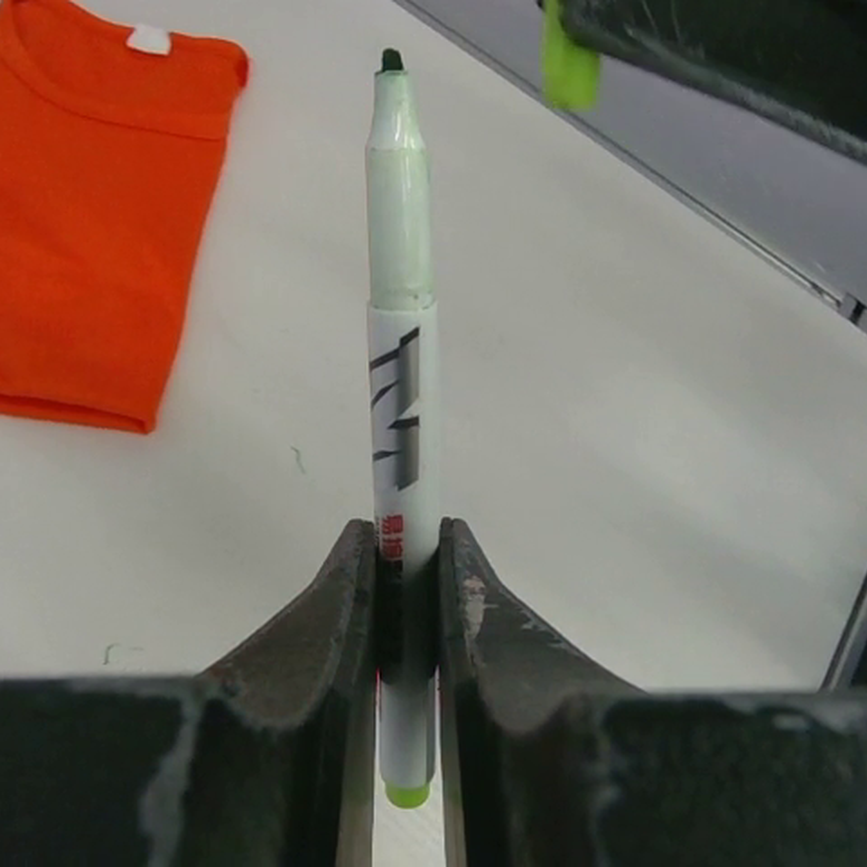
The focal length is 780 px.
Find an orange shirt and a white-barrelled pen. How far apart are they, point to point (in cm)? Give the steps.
Orange shirt: at (22, 311), depth ≈ 40.8 cm
White-barrelled pen: at (400, 315), depth ≈ 10.4 cm
Offset in the image plane ≈ 21.3 cm
Depth offset = 40.8 - 10.4 = 30.4 cm
Total distance = √(offset in the image plane² + depth offset²) = √(21.3² + 30.4²) = 37.1 cm
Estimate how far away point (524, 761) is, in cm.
4.4
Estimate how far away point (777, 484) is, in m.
0.494
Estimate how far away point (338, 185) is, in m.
0.523
